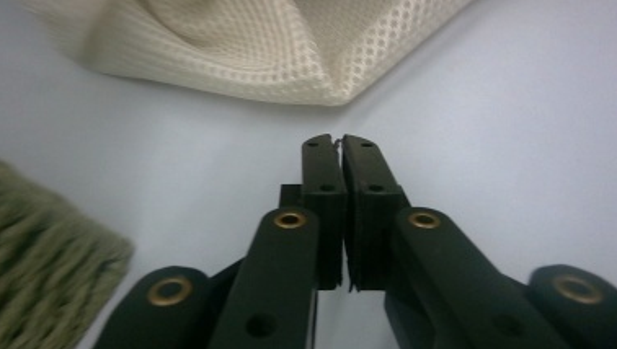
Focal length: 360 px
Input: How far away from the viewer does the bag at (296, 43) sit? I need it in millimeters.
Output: 131 mm
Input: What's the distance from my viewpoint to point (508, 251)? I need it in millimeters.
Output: 113 mm
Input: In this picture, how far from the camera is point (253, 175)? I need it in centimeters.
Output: 14 cm
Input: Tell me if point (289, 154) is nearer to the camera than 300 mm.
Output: yep
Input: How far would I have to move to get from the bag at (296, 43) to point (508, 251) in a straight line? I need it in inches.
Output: 4 in
